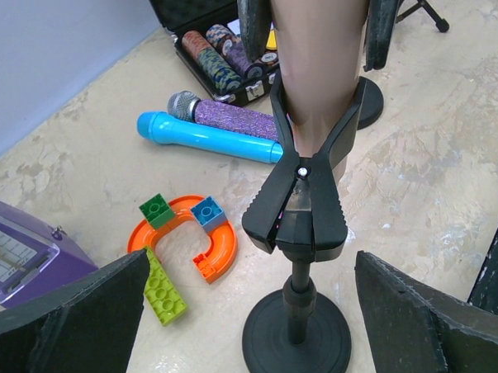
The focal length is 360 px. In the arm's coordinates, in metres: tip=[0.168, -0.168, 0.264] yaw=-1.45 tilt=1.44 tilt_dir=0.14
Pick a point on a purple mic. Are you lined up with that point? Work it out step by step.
Purple mic: pixel (210, 113)
Where the gripper would land if it went straight down: (299, 364)
Gap right in the picture ~ -0.111 m
Gap up in the picture ~ 0.335 m
Picture right, in the arm's axes = (cos(yaw), sin(yaw)) = (cos(-1.45), sin(-1.45)) = (0.121, -0.993)
Picture up, in the arm's axes = (-sin(yaw), cos(yaw)) = (0.993, 0.121)
Move = gap right * picture right + gap up * picture up = -0.111 * (0.121, -0.993) + 0.335 * (0.993, 0.121) = (0.319, 0.151) m
Goal = tip + move = (0.168, -0.168) + (0.319, 0.151) = (0.487, -0.017) m
Length of the move = sqrt(0.319**2 + 0.151**2) = 0.353 m
Lined up (within 0.02 m)? 0.353 >= 0.02, so no
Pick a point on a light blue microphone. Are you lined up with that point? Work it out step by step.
Light blue microphone: pixel (161, 128)
Where the gripper would land if it went straight down: (299, 364)
Gap right in the picture ~ -0.183 m
Gap up in the picture ~ 0.315 m
Picture right, in the arm's axes = (cos(yaw), sin(yaw)) = (cos(-1.45), sin(-1.45)) = (0.121, -0.993)
Picture up, in the arm's axes = (-sin(yaw), cos(yaw)) = (0.993, 0.121)
Move = gap right * picture right + gap up * picture up = -0.183 * (0.121, -0.993) + 0.315 * (0.993, 0.121) = (0.291, 0.220) m
Goal = tip + move = (0.168, -0.168) + (0.291, 0.220) = (0.459, 0.052) m
Length of the move = sqrt(0.291**2 + 0.220**2) = 0.365 m
Lined up (within 0.02 m)? 0.365 >= 0.02, so no
